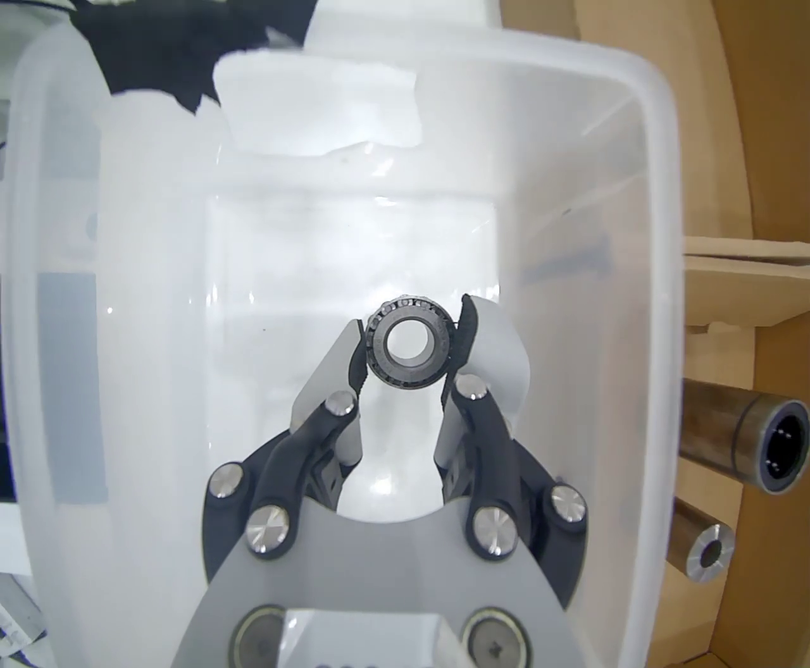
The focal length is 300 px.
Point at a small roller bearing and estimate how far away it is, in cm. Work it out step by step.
Pixel: (386, 367)
Edge pixels: (402, 388), (414, 297)
Apparent size = sqrt((414 - 402)**2 + (388 - 297)**2) = 92 px
True size ~ 3.7 cm
Distance = focal length * true size / apparent size = 300 * 3.7 / 92 = 12.1 cm
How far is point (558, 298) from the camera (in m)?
0.14
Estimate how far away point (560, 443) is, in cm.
13.5
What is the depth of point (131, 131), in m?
0.11
